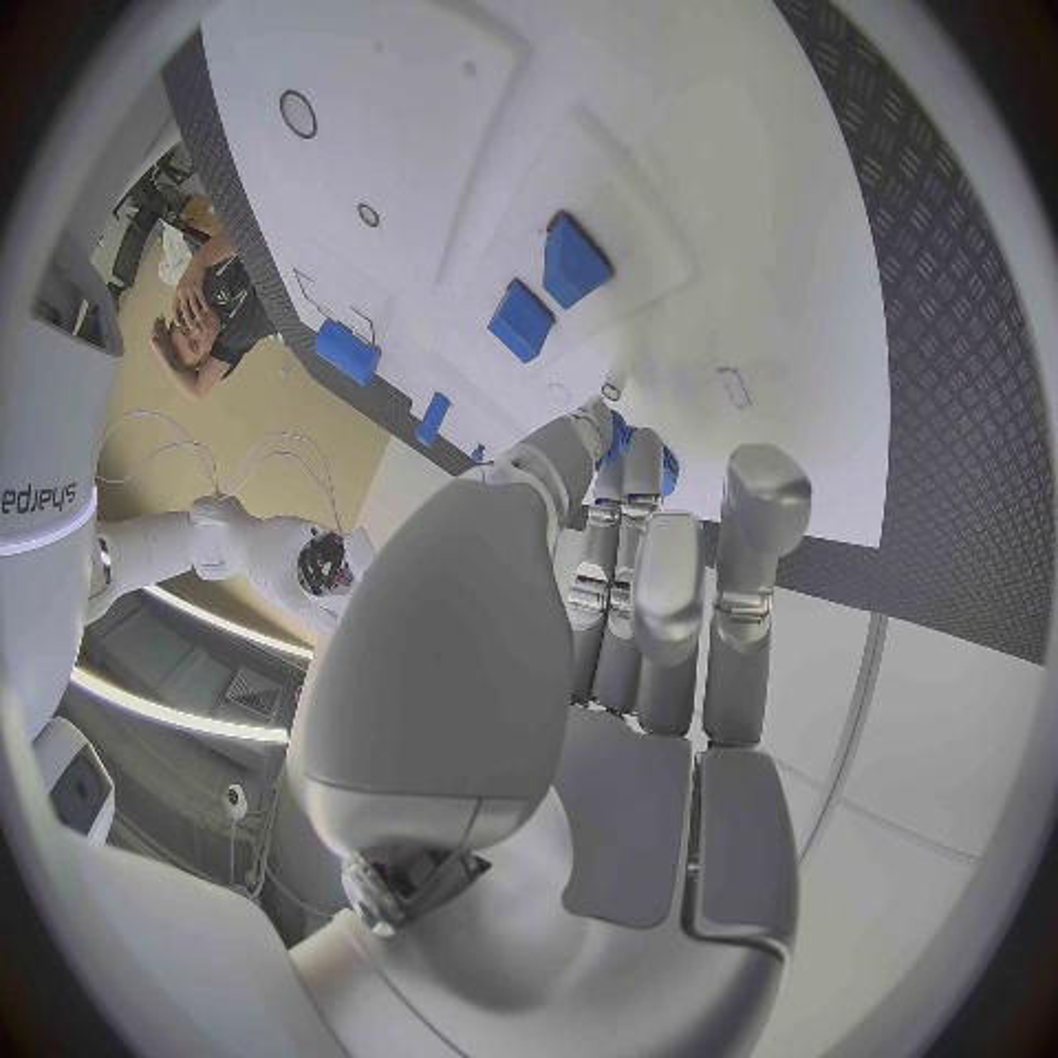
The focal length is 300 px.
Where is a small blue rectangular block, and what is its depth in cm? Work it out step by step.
Location: (523, 320)
Edges: (501, 301), (543, 343)
Size in the image = sqrt((543 - 501)**2 + (343 - 301)**2) = 59 px
Physical size ~ 2.2 cm
Distance from the camera = focal length * physical size / size in the image = 300 * 2.2 / 59 = 11.2 cm
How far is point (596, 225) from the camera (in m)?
0.07
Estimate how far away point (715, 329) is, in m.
0.09
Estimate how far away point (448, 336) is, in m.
0.17
